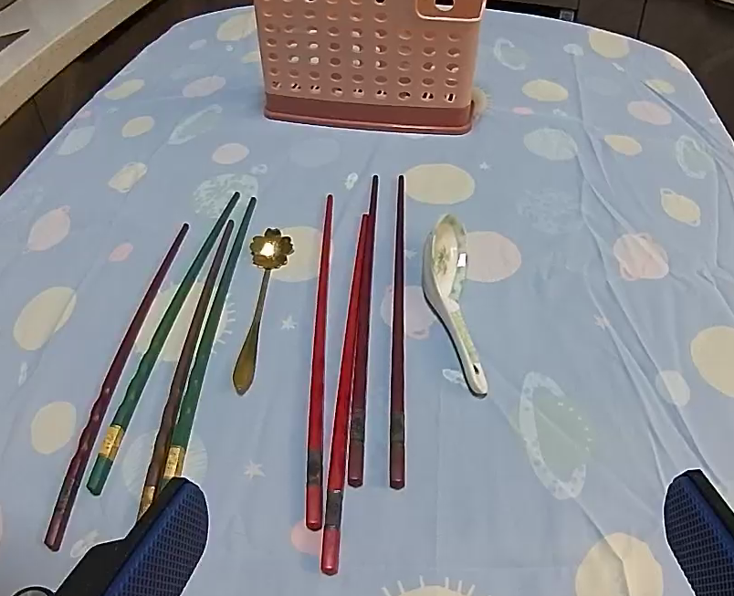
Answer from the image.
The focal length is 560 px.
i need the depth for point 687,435 26.6 centimetres
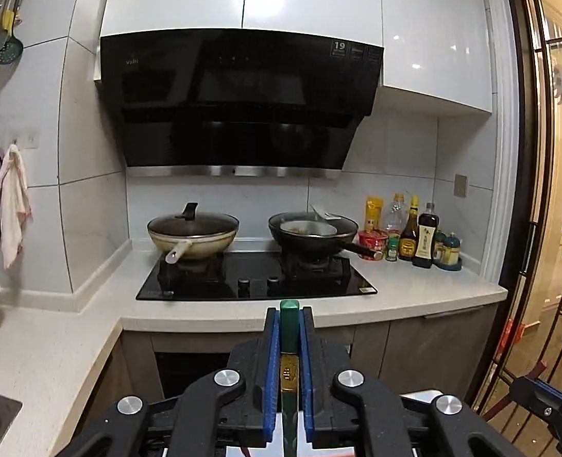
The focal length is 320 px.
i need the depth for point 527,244 95.8 centimetres
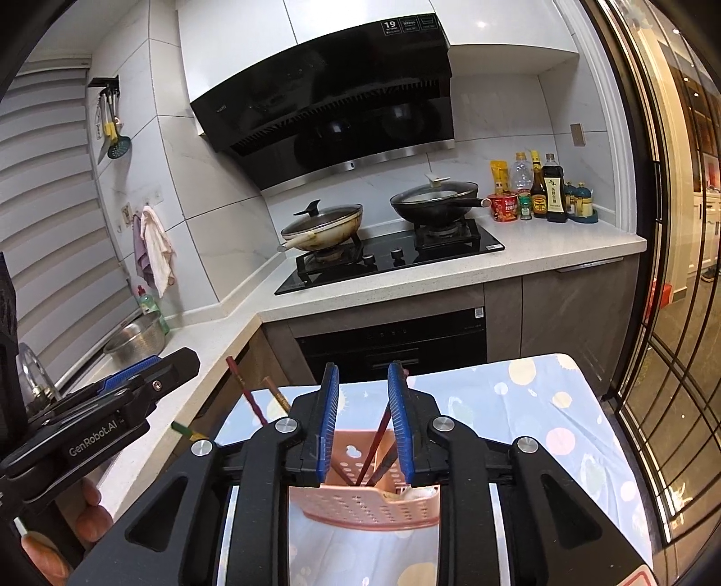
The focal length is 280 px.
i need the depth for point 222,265 90.2 centimetres
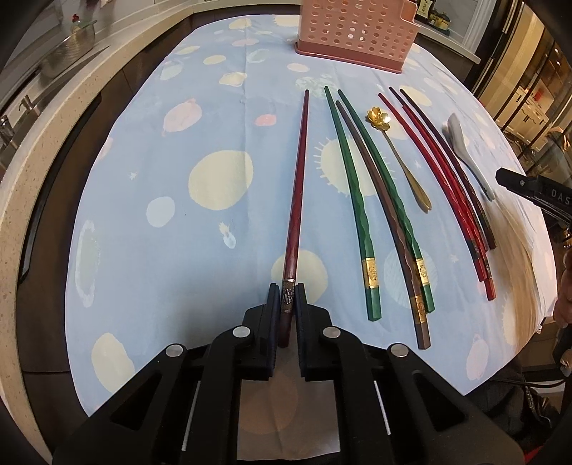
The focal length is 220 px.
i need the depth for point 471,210 15.7 centimetres
